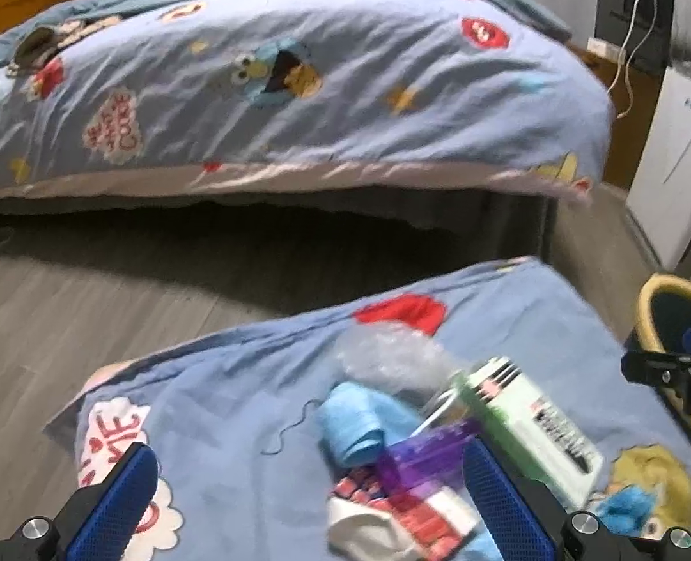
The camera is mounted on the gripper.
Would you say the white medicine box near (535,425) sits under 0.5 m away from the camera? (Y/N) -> Y
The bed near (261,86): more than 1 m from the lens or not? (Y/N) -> N
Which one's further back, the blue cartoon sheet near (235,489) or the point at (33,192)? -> the point at (33,192)
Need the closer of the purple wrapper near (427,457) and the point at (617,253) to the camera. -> the purple wrapper near (427,457)
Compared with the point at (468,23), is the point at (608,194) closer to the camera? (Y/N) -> N
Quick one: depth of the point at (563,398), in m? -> approx. 0.298 m
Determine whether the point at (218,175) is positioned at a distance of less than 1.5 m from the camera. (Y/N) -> Y
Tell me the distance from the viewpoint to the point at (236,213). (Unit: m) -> approx. 0.898 m
